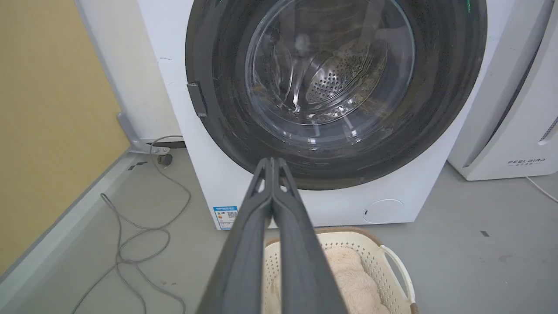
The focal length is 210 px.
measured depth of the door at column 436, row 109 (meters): 0.379
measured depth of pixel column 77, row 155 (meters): 0.778
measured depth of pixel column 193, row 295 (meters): 0.551
